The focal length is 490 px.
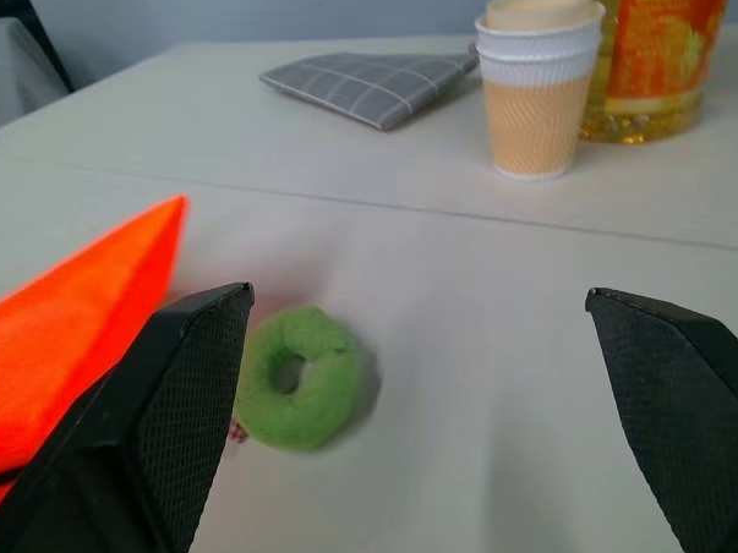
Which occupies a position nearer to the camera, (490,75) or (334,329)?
(334,329)

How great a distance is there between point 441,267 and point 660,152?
16.4 centimetres

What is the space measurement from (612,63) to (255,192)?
26.2 cm

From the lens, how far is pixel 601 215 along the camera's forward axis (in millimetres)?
265

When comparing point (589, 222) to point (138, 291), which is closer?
point (138, 291)

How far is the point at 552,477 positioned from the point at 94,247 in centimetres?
20.4

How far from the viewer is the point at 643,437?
0.081 meters

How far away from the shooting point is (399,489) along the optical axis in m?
0.172

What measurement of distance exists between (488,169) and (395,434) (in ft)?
0.653

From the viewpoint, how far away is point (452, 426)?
187 millimetres

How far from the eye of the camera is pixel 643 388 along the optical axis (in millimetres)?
81

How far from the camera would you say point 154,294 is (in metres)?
0.200

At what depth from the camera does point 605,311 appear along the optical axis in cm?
9.5

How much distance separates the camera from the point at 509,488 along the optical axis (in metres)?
0.165

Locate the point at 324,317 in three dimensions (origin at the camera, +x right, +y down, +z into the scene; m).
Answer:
(-0.020, 0.019, 0.224)

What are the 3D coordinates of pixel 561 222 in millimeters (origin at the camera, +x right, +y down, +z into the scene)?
(107, -30, 268)

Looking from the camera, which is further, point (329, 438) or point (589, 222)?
point (589, 222)

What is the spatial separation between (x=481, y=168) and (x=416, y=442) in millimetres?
202

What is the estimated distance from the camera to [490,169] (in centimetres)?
31.9

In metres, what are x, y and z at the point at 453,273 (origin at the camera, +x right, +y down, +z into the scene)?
(0.044, -0.002, 0.251)

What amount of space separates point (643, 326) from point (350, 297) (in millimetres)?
179

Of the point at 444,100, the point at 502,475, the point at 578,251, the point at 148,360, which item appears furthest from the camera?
the point at 444,100

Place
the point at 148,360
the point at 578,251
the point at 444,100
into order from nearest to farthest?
1. the point at 148,360
2. the point at 578,251
3. the point at 444,100
